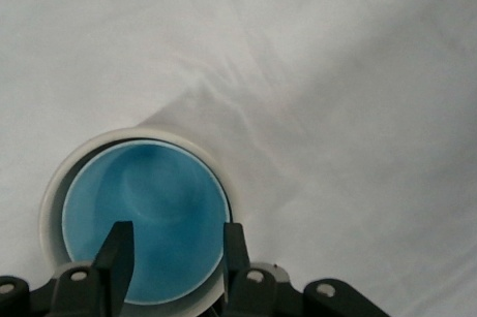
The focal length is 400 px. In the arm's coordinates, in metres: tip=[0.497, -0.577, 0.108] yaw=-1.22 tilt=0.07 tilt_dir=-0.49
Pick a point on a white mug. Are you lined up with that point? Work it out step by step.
White mug: at (54, 200)
Going straight down, the gripper lands at: (178, 207)
Offset right in the image ≈ -0.055 m
Offset up in the image ≈ 0.023 m
Image right, in the arm's axes = (cos(yaw), sin(yaw)) = (cos(-1.22), sin(-1.22)) = (0.344, -0.939)
Image up, in the arm's axes = (-sin(yaw), cos(yaw)) = (0.939, 0.344)
Move = offset right × image right + offset up × image up = -0.055 × (0.344, -0.939) + 0.023 × (0.939, 0.344) = (0.003, 0.060) m
New position = tip + move = (0.497, -0.577) + (0.003, 0.060) = (0.500, -0.517) m
Distance to move = √(0.003² + 0.060²) = 0.060 m
Lined up (within 0.02 m)? 0.060 ≥ 0.02, so no
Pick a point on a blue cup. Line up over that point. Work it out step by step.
Blue cup: at (147, 216)
Going straight down, the gripper lands at: (178, 207)
Offset right in the image ≈ -0.020 m
Offset up in the image ≈ -0.005 m
Image right, in the arm's axes = (cos(yaw), sin(yaw)) = (cos(-1.22), sin(-1.22)) = (0.344, -0.939)
Image up, in the arm's axes = (-sin(yaw), cos(yaw)) = (0.939, 0.344)
Move = offset right × image right + offset up × image up = -0.020 × (0.344, -0.939) + (-0.005) × (0.939, 0.344) = (-0.012, 0.017) m
New position = tip + move = (0.497, -0.577) + (-0.012, 0.017) = (0.485, -0.560) m
Distance to move = √((-0.012)² + 0.017²) = 0.021 m
Already lined up (within 0.02 m)? 0.021 ≥ 0.02, so no
